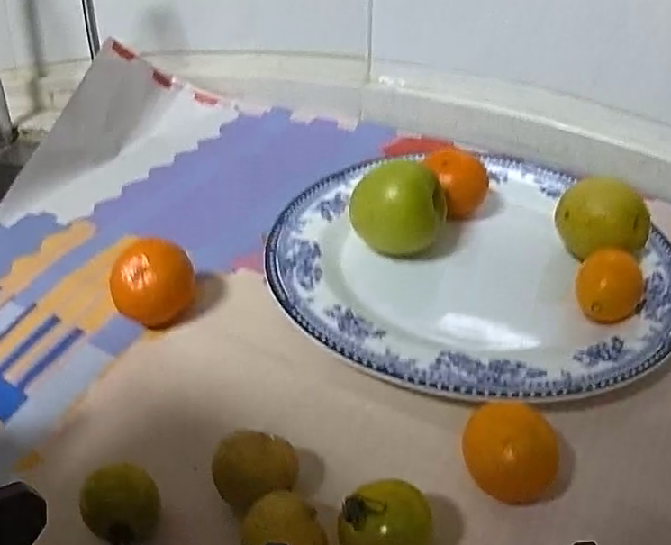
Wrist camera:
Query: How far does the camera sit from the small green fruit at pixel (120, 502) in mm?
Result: About 152 millimeters.
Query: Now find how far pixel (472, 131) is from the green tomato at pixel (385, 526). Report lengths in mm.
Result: About 304 millimeters.
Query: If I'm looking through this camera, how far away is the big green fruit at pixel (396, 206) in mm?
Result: About 260 millimeters.
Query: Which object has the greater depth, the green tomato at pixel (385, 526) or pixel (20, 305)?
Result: Pixel (20, 305).
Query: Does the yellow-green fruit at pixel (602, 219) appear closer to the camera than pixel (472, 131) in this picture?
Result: Yes.
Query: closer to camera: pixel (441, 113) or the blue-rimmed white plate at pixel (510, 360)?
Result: The blue-rimmed white plate at pixel (510, 360).
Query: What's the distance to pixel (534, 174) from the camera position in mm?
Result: About 340 millimeters.
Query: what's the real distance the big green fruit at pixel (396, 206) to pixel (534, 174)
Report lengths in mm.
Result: About 131 millimeters.
